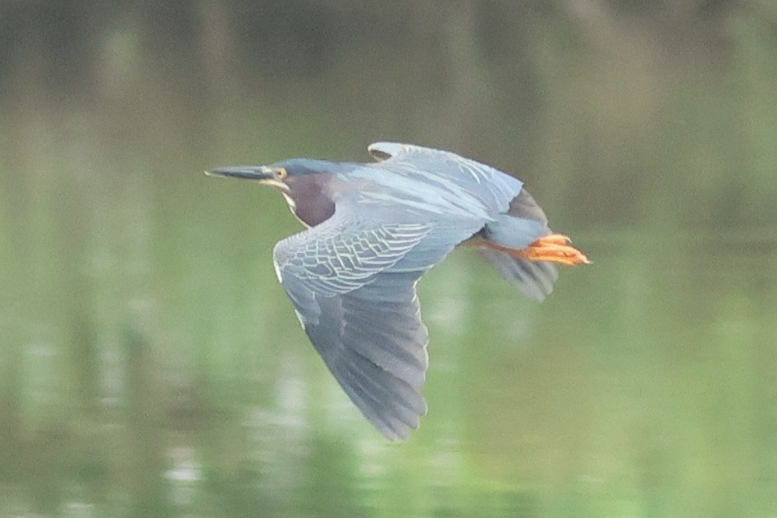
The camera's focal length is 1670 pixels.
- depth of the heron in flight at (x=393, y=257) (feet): 5.6
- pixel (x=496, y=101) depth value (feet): 8.3
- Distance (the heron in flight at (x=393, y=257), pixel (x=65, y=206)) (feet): 2.7
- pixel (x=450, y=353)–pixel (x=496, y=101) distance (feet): 1.8
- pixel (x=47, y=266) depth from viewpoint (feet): 7.6
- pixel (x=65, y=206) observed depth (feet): 7.8
